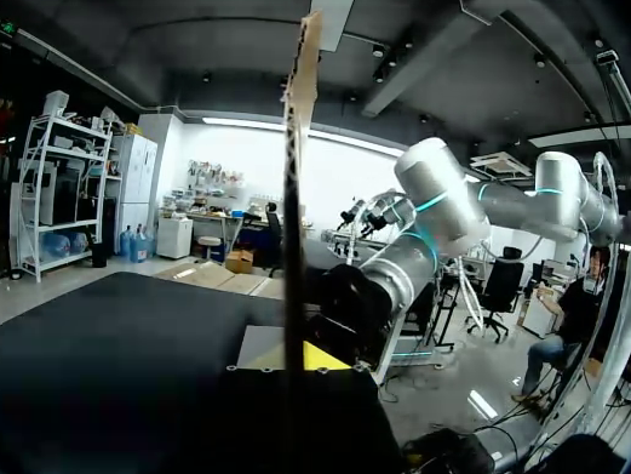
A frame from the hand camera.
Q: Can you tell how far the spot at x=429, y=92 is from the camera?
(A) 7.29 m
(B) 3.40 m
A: (B)
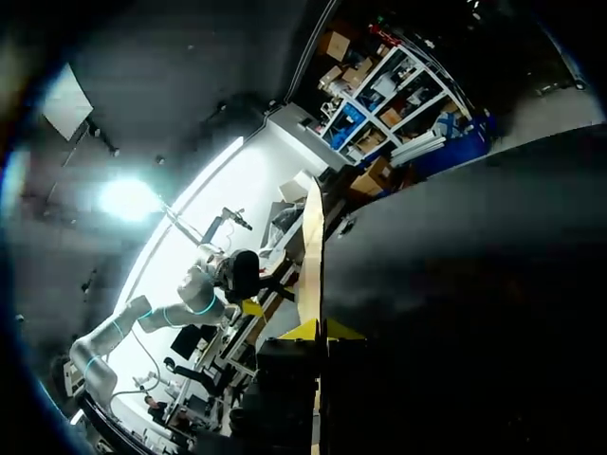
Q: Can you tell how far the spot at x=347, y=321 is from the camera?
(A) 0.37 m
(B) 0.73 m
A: (A)
